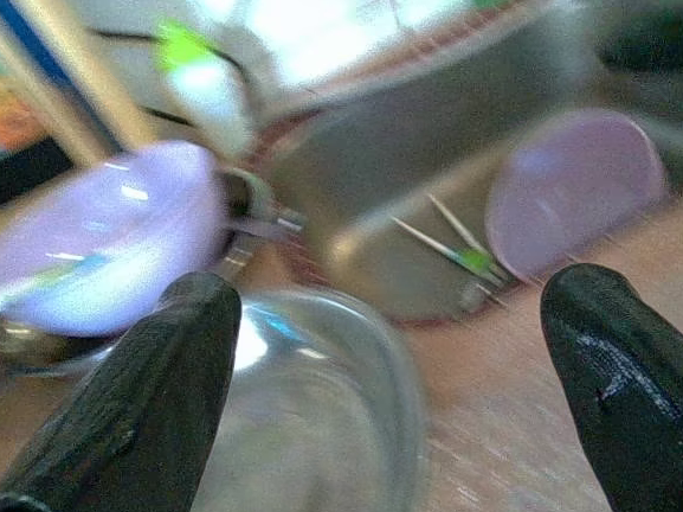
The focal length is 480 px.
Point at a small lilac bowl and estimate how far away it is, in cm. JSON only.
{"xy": [126, 216], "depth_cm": 31.2}
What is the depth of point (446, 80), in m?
0.485
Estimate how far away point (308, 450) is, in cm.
18.3
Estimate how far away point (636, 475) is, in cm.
7.0
